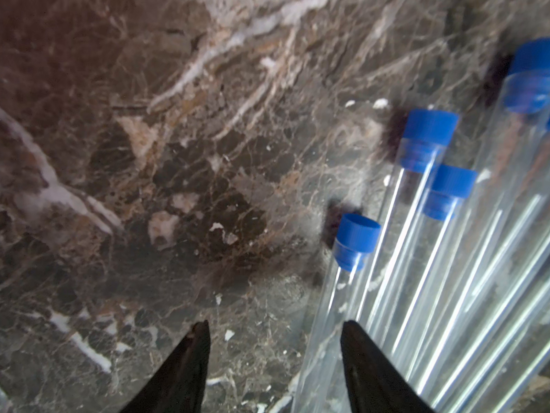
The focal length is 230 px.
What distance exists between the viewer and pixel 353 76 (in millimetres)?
87

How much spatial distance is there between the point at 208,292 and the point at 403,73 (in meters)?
0.118

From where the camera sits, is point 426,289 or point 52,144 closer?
point 52,144

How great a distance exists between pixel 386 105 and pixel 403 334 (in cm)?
10.6

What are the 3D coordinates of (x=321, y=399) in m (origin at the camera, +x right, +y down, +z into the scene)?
(0.026, 0.100, 0.131)

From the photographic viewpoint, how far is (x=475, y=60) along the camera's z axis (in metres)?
0.088

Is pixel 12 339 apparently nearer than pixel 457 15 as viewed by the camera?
No

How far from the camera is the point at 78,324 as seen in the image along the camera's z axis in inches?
4.24

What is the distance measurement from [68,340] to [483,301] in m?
0.205

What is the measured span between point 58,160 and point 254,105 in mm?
77

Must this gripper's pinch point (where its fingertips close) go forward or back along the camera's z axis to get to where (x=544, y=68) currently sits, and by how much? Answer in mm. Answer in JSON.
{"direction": "back", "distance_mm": 19}

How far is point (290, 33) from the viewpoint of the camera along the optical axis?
0.267 feet

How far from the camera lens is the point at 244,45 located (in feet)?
0.267

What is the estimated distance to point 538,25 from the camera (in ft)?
0.283

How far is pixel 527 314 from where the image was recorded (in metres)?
0.124

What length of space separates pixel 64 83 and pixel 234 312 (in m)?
0.109

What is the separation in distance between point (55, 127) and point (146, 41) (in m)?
0.045

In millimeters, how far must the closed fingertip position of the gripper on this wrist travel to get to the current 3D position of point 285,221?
43

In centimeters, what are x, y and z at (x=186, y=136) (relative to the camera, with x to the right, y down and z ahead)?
(-3.4, -2.5, 8.8)

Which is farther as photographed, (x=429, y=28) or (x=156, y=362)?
(x=156, y=362)

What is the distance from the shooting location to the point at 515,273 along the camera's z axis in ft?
0.381

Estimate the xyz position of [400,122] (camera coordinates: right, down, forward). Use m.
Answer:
(0.050, -0.032, 0.093)

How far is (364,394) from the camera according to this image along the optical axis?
0.079 meters

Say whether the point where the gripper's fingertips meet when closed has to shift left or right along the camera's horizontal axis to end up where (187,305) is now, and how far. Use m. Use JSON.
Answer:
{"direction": "left", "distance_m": 0.040}

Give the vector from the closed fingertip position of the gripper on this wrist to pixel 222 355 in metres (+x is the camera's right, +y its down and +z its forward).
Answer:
(-0.026, 0.022, 0.022)
